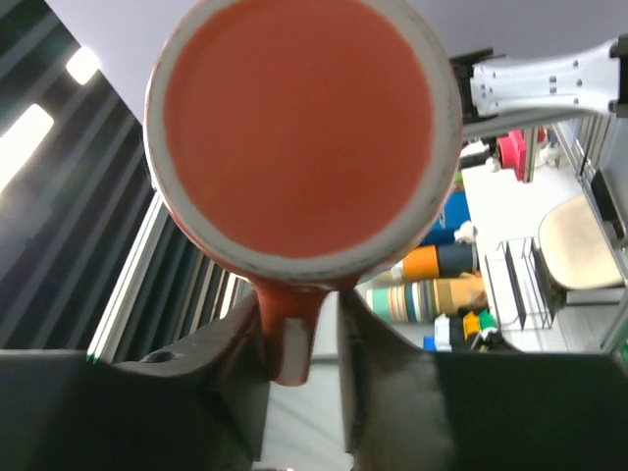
Is it the spot at pixel (360, 171) or the spot at pixel (89, 49) that's farther from the camera?
the spot at pixel (89, 49)
The spot at pixel (480, 179) — depth?
250 centimeters
Is the spot at pixel (542, 295) or the spot at pixel (121, 183) the nearer one?
the spot at pixel (542, 295)
So how far away from us is the spot at pixel (544, 329) in this picture?
188 centimeters
the depth at the spot at pixel (388, 289)?
256 centimeters
